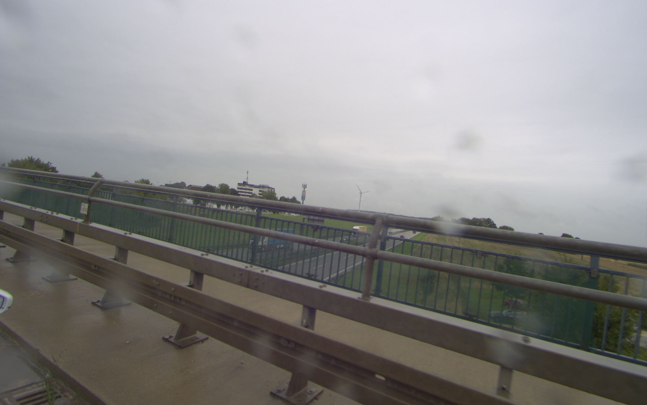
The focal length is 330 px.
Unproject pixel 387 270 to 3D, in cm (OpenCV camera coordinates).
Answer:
(92, 83, 492)

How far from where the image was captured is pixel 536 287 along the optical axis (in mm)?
3917

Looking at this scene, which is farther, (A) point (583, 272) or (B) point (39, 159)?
(B) point (39, 159)

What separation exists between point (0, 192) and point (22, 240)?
11836mm

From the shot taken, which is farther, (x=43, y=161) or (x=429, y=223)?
(x=43, y=161)

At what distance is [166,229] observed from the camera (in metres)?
7.53

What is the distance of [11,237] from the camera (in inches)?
190

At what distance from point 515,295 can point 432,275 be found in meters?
1.00

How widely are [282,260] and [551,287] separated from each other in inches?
154

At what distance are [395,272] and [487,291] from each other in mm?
1203

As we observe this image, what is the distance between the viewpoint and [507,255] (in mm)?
41920

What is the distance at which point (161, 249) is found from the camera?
24.0 feet

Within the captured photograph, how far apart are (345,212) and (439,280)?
2.54 m

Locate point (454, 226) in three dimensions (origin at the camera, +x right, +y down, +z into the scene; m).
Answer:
(0.84, 0.09, 2.15)

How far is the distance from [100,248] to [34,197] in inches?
279

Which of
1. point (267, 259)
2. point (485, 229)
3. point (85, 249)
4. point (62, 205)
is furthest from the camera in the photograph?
point (62, 205)

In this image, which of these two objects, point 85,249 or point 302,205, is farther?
point 85,249

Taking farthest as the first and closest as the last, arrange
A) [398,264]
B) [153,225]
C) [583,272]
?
[583,272] > [153,225] > [398,264]

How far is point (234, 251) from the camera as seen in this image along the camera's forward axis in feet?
21.1

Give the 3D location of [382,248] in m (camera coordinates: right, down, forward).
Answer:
(0.41, 0.25, 2.37)

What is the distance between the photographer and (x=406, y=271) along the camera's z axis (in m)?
4.73

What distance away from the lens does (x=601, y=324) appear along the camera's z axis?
37.1ft

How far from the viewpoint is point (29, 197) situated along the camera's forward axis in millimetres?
11410
